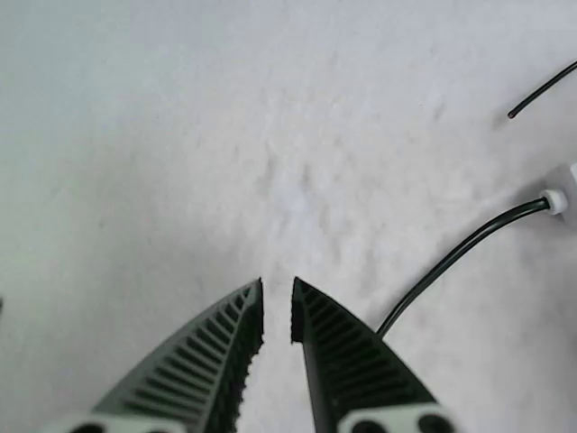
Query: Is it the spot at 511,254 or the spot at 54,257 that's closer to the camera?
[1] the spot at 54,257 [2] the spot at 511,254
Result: 2
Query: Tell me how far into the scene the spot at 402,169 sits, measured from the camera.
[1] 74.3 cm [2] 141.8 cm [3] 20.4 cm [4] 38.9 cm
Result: 3
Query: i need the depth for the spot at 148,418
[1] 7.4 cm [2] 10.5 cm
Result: 1
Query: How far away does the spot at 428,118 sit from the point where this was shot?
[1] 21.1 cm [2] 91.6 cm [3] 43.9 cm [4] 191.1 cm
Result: 1
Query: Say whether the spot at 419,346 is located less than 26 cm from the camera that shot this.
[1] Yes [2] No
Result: 1
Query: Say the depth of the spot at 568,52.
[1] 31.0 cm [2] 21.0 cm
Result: 2
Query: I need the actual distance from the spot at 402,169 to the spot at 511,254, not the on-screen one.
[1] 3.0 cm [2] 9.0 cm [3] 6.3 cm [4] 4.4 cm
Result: 3
